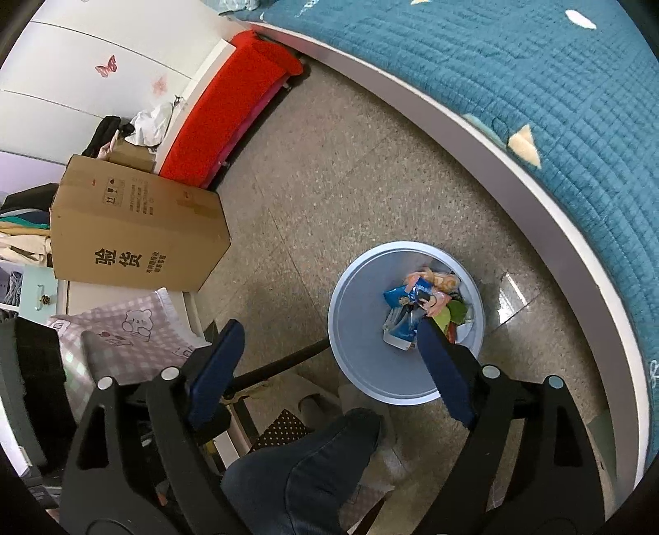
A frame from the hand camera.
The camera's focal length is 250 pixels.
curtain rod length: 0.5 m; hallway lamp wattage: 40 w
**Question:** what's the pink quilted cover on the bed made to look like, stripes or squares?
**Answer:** the quilted cover is blue, not pink

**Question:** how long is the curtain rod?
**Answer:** 0.5 m

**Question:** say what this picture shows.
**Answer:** a gripper's view of a bedroom floor with a bin of wrappers between a bed and a cardboard box.

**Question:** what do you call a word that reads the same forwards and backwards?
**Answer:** it's called a palindrome.

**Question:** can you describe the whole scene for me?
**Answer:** it's a bedroom floor seen from above, with a round bin holding some wrappers near a bed with a quilted cover. a big cardboard box and some folded clothes sit on the left, next to white cabinet doors. dark gripper parts and someone's leg in jeans show at the bottom.

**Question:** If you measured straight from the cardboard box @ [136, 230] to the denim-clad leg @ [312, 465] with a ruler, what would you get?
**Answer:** It's about 950mm.

